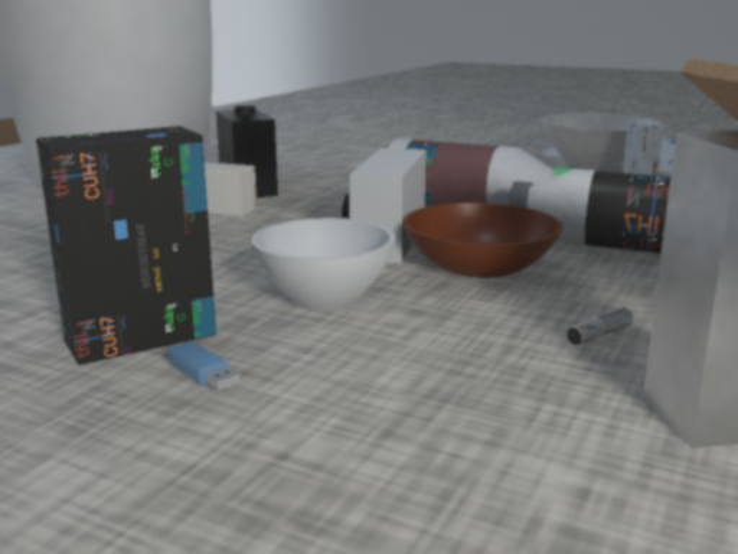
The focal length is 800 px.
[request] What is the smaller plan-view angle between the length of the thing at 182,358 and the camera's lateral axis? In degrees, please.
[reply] ~48°
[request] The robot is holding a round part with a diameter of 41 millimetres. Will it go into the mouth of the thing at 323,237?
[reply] yep
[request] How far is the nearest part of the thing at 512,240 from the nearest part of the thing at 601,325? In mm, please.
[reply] ~69 millimetres
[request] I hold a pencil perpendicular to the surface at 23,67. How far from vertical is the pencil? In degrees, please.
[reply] ~86°
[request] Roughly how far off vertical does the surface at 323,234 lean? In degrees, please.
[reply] ~22°
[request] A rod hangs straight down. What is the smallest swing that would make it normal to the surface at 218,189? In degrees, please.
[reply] ~90°
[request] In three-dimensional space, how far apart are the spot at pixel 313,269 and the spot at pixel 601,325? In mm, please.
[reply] ~156 millimetres
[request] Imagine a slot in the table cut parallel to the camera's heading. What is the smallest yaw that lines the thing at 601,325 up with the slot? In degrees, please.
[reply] ~52°
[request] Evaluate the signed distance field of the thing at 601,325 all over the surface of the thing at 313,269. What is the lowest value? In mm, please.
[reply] ~107 millimetres
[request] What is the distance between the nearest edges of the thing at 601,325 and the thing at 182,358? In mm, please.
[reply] ~172 millimetres
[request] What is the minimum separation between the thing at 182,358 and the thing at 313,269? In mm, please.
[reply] ~66 millimetres
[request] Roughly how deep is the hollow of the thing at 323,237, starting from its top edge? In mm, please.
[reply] ~37 millimetres
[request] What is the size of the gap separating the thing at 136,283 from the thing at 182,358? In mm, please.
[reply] ~19 millimetres
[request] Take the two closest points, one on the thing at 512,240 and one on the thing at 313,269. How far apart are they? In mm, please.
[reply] ~25 millimetres
